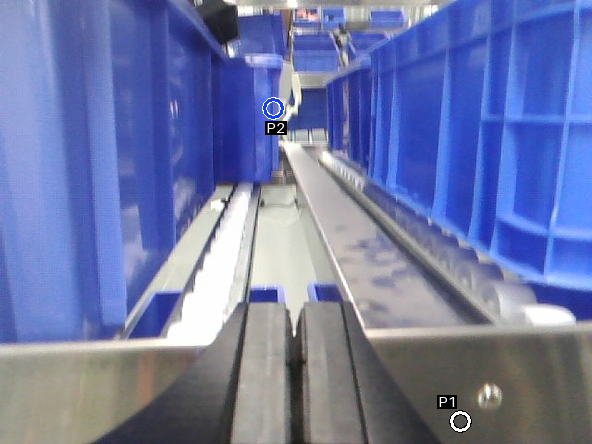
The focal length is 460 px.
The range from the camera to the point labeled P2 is 0.650 meters.
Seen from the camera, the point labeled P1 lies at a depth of 0.175 meters.
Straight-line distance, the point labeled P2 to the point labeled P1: 0.528 meters.
